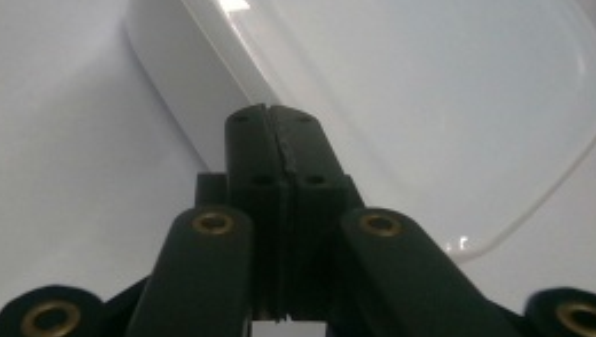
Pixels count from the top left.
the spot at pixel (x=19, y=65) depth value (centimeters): 14.2
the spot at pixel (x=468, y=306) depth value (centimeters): 6.4
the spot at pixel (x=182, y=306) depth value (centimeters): 5.9
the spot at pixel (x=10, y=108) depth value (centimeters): 13.7
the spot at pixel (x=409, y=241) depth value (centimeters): 7.6
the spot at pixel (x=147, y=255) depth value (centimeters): 14.3
